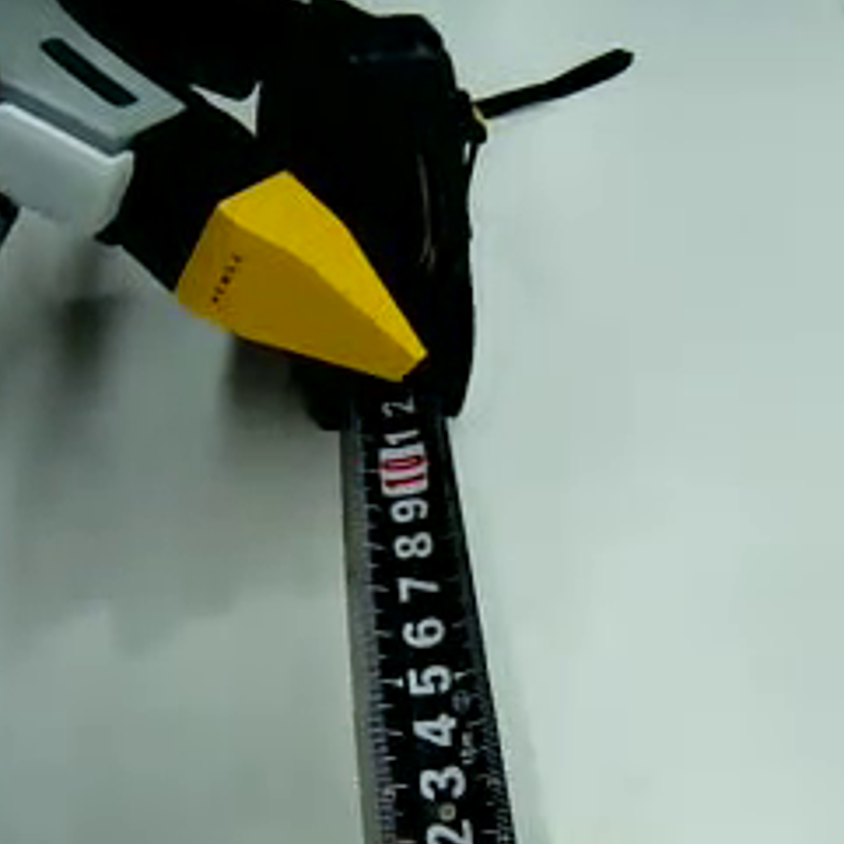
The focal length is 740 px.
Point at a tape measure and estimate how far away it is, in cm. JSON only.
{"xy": [439, 810], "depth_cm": 11.0}
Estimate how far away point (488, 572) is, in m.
0.159
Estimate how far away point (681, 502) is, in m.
0.165
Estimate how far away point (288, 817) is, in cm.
13.4
